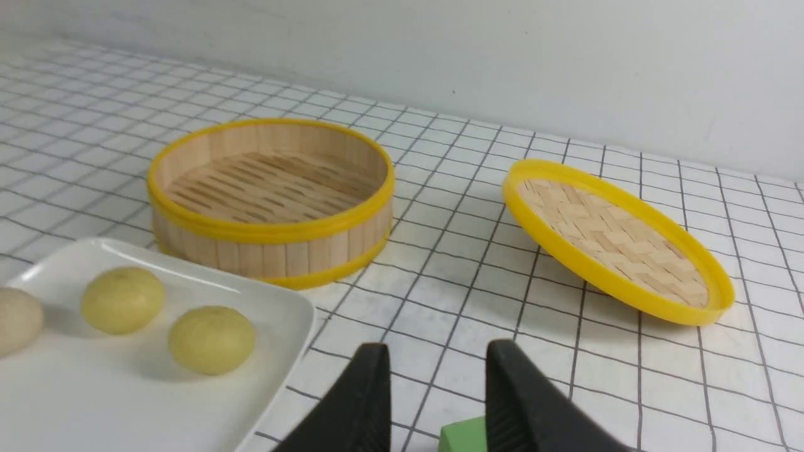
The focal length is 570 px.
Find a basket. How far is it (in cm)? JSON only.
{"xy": [272, 187], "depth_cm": 57.3}
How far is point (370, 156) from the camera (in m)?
0.583
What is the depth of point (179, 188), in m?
0.551
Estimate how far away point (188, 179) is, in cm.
56.8
